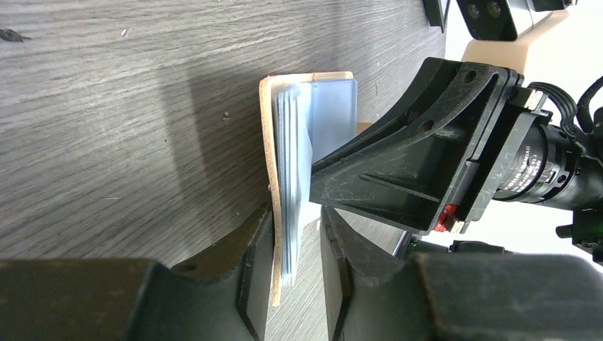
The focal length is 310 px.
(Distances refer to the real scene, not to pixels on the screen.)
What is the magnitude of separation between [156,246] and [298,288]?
13.4 centimetres

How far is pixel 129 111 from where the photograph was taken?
10.9 centimetres

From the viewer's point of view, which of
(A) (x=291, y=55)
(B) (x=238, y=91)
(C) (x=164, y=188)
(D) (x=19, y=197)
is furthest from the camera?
(A) (x=291, y=55)

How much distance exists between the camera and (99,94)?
10.0 cm

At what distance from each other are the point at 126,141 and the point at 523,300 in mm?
119

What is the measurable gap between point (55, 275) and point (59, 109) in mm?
80

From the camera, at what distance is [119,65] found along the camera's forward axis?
0.340ft

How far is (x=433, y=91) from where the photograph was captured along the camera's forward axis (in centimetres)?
18.5

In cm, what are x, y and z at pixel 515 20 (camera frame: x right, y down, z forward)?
(11.9, -8.4, 16.9)

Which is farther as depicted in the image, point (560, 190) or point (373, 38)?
point (373, 38)

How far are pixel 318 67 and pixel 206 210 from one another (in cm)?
12.5

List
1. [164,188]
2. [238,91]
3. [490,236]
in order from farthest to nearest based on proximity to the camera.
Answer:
[490,236], [238,91], [164,188]

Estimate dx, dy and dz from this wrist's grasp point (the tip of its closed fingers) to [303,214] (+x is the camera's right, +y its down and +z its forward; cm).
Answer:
(0.4, 0.4, 1.2)

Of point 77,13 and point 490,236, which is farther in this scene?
point 490,236

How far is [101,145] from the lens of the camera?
0.337 feet

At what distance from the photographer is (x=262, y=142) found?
6.81 inches

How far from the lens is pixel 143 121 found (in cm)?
11.4

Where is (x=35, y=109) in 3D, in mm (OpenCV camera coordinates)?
(-76, -18, 87)

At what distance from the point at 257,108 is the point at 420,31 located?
0.354 meters

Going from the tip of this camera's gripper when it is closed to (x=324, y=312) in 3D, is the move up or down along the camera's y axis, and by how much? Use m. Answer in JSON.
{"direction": "down", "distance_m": 0.113}

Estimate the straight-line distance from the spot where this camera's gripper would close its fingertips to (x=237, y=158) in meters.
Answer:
0.040

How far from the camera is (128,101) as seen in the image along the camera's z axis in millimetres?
108

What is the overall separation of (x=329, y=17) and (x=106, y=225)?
18.8 cm

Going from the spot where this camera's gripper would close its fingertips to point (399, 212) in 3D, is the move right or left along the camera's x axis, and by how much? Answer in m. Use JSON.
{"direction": "right", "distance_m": 0.062}

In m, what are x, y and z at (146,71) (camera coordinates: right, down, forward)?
(-0.057, -0.037, 0.112)

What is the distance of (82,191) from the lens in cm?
10.0

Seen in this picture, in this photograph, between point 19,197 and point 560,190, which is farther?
point 560,190
